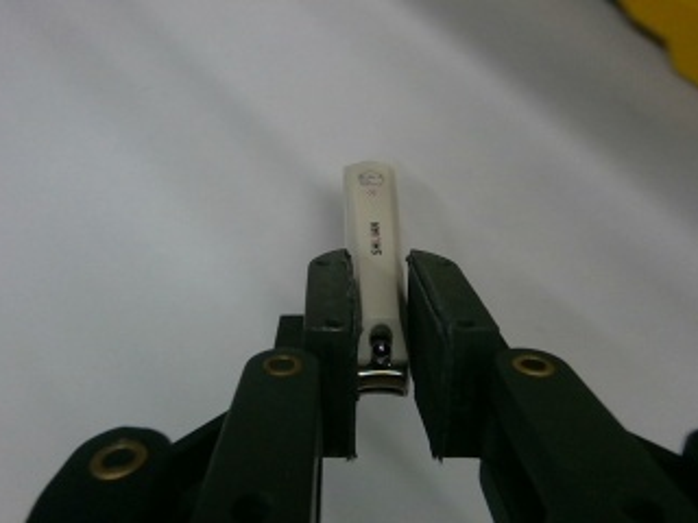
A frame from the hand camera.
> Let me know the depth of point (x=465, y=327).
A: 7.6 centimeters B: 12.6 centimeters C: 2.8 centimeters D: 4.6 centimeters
A: 7.6 centimeters
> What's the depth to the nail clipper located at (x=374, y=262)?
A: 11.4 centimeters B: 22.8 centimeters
A: 11.4 centimeters
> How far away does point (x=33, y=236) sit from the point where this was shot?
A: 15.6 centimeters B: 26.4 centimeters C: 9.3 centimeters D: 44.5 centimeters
A: 15.6 centimeters
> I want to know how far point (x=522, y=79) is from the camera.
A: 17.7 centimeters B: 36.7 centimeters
A: 17.7 centimeters
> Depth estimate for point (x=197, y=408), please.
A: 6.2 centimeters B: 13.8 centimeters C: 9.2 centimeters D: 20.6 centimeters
B: 13.8 centimeters
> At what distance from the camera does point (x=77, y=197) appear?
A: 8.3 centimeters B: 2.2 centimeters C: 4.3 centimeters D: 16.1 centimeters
D: 16.1 centimeters
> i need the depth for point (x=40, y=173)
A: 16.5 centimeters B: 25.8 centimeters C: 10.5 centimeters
A: 16.5 centimeters
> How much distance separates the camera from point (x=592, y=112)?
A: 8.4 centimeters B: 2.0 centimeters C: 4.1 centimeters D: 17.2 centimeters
D: 17.2 centimeters
